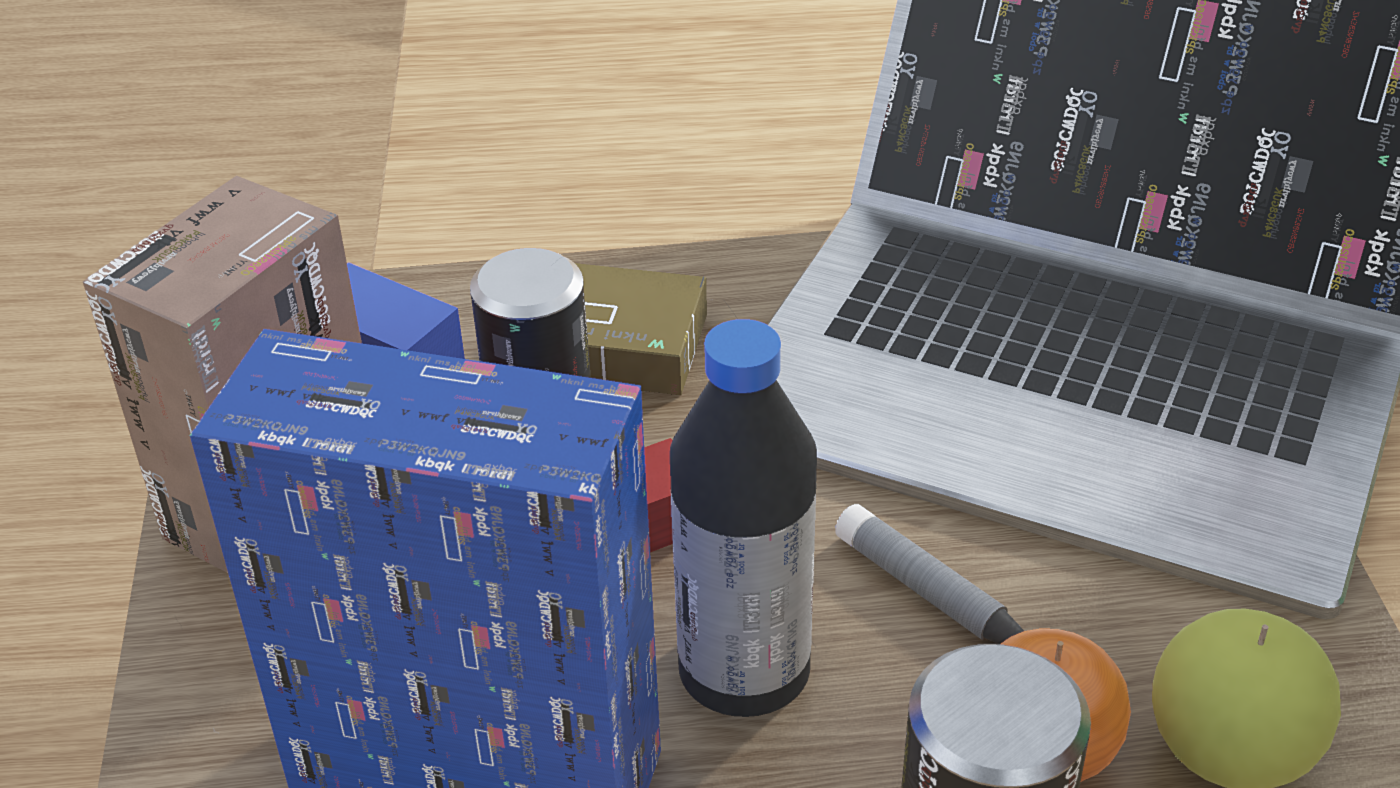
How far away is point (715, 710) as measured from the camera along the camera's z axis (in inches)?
31.60

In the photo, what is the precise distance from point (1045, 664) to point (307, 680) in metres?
0.290

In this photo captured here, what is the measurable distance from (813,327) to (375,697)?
379mm

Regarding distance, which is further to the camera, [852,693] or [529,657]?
[852,693]

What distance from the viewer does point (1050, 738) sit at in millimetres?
636

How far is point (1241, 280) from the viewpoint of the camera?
1.006m

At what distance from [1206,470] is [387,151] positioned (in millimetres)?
566

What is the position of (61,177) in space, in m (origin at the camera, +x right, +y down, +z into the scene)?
(-0.816, -0.277, 2.269)

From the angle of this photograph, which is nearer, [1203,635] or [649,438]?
[1203,635]

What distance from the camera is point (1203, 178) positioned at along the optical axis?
3.305 ft

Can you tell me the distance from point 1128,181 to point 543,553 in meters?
0.531

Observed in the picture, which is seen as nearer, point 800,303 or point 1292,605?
point 1292,605

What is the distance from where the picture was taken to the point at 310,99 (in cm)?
240.1

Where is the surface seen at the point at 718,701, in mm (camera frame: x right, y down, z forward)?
(8, 138, 797)

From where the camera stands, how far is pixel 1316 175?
3.232 feet

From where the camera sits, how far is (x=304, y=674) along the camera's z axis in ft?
2.323

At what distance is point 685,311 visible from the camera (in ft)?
3.211

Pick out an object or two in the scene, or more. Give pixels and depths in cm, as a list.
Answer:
- laptop [1122, 281]: 101.9 cm
